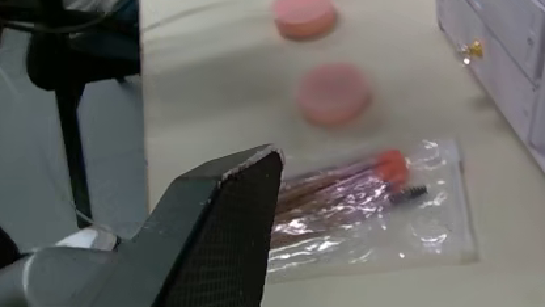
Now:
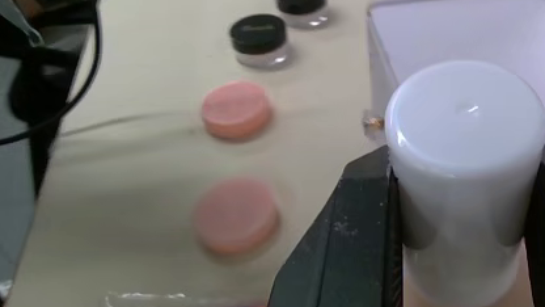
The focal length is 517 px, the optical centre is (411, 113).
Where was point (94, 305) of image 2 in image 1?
hidden
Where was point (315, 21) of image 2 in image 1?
out of view
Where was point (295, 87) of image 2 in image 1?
out of view
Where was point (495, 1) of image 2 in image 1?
out of view
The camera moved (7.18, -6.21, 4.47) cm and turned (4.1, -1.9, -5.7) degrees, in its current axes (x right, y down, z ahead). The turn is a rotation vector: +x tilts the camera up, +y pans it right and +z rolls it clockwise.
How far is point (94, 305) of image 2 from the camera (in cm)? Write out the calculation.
Match in image 1: hidden, so can't triangulate
Estimated depth ~ 31.1 cm
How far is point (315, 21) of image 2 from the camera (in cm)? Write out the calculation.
Match in image 1: out of view, so can't triangulate
Estimated depth ~ 52.5 cm
